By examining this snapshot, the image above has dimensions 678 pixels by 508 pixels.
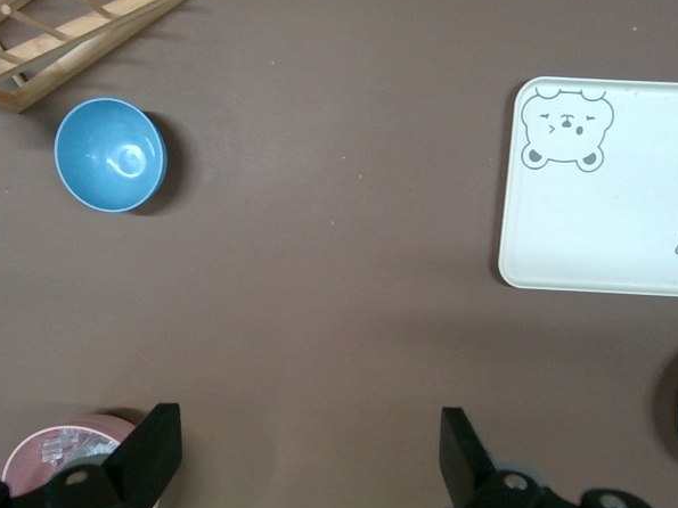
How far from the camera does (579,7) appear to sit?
543 mm

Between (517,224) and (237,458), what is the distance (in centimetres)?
51.1

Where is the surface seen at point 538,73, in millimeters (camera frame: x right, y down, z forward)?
(250, -226, 554)

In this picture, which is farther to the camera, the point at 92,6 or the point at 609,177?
the point at 609,177

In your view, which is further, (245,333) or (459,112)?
(245,333)

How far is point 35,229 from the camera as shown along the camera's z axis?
0.601 meters

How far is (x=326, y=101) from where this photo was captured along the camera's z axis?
0.568 metres

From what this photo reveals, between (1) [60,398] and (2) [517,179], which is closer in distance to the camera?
(2) [517,179]

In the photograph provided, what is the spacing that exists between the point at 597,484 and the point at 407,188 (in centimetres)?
50.4

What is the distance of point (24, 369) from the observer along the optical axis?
2.057 feet

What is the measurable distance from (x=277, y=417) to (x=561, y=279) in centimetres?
43.3

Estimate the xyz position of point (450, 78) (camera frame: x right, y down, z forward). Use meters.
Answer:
(0.141, -0.222, 0.559)

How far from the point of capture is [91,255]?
603mm

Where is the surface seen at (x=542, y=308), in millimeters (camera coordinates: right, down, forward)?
(275, 73, 591)

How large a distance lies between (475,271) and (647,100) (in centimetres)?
29.9

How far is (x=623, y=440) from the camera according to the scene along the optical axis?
2.004 ft

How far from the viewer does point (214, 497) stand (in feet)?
2.105

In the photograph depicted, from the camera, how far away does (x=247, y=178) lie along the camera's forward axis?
583 millimetres

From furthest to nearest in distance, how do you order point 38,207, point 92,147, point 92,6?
1. point 38,207
2. point 92,147
3. point 92,6

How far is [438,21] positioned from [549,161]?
0.740 feet

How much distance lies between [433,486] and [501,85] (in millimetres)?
558

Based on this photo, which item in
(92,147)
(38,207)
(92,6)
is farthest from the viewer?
(38,207)

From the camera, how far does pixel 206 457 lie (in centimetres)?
63.4
